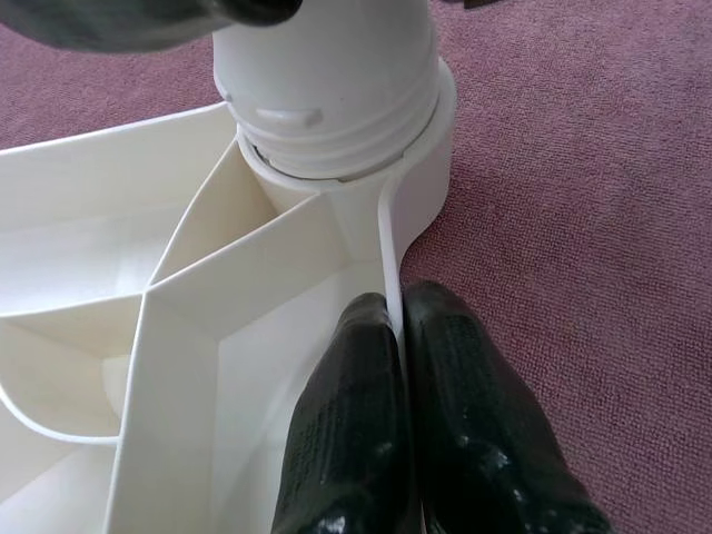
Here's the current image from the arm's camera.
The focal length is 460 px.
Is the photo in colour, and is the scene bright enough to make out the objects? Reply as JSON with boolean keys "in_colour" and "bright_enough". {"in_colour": true, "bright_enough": true}
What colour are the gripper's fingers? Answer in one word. Black
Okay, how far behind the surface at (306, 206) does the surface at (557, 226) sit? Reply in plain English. The surface at (557, 226) is farther by 2.2 centimetres.
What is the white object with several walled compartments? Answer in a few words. A divided organiser tray
